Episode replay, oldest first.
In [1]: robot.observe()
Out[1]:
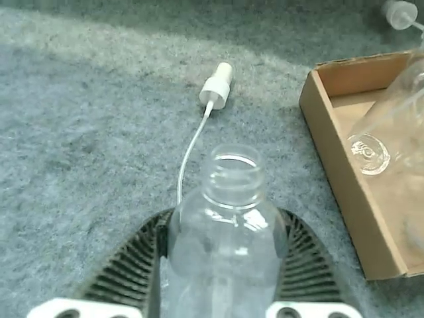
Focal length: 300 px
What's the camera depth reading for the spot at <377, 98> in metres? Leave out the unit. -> 0.270
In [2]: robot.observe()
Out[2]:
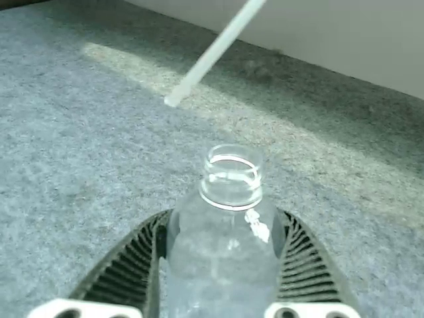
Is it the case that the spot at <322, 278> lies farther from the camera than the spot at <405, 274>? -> No.
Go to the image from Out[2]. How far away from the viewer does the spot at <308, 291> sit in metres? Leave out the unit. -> 0.083
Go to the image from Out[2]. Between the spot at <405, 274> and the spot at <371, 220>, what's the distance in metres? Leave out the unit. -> 0.044
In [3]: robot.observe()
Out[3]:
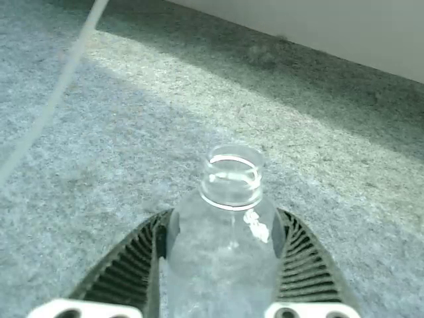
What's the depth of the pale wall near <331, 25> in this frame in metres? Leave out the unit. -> 0.407
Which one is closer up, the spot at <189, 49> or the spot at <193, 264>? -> spot at <193, 264>
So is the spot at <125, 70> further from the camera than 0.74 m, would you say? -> No.
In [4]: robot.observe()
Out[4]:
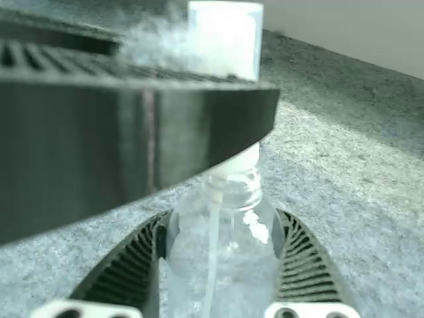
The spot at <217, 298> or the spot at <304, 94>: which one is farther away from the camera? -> spot at <304, 94>
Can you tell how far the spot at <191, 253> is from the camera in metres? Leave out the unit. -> 0.097
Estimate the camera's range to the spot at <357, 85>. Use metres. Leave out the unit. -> 0.354
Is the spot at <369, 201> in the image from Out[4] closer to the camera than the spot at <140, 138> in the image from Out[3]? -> Yes.
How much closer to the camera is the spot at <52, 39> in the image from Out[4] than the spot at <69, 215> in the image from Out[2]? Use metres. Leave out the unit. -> 0.141
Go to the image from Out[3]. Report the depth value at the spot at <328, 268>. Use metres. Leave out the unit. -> 0.086
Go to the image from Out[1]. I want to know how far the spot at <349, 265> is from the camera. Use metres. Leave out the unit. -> 0.210
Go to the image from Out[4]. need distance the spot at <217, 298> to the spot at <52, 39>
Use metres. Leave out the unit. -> 0.093
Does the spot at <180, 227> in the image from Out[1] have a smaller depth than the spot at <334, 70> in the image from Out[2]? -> Yes.
